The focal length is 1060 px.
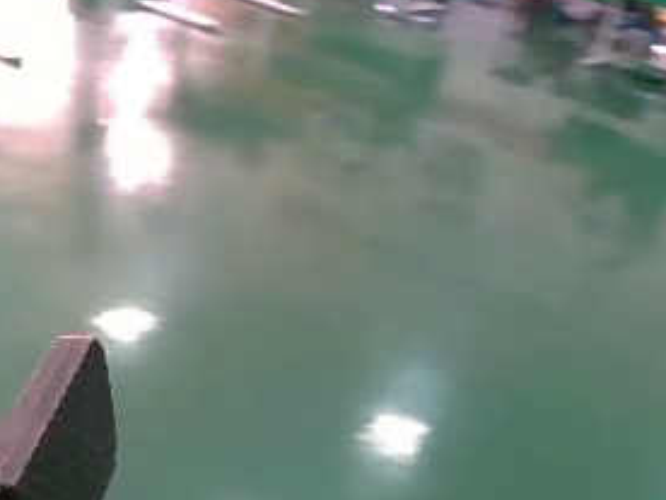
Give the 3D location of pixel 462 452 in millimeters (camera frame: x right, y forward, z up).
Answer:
(254, 2034, -397)

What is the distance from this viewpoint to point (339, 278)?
8.466ft

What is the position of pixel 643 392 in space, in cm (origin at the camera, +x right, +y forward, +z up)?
(71.2, 236.9, -32.7)

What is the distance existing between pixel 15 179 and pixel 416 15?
2.905 metres

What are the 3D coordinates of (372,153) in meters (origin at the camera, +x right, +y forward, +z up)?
(0.132, 3.404, 0.307)

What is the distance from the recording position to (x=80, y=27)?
13.066 ft

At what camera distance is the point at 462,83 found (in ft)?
14.232

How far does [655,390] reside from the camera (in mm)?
2379

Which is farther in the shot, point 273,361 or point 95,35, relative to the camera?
point 95,35

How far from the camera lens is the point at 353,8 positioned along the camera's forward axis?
199.67 inches

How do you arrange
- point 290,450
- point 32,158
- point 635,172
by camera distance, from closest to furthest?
point 290,450 → point 32,158 → point 635,172

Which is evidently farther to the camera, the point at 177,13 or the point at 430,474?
the point at 177,13

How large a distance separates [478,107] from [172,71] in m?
1.190

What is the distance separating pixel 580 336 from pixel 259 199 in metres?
0.953

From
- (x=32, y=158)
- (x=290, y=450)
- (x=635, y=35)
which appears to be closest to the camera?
(x=290, y=450)

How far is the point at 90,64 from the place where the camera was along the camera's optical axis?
11.945 ft

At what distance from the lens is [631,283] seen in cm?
288.6

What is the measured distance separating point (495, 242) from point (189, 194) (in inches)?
33.80

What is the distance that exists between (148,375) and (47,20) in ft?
7.569

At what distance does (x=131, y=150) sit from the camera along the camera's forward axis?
3.055m

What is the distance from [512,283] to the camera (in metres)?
2.749

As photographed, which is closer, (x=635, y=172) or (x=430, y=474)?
(x=430, y=474)

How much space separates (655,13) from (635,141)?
1.121m
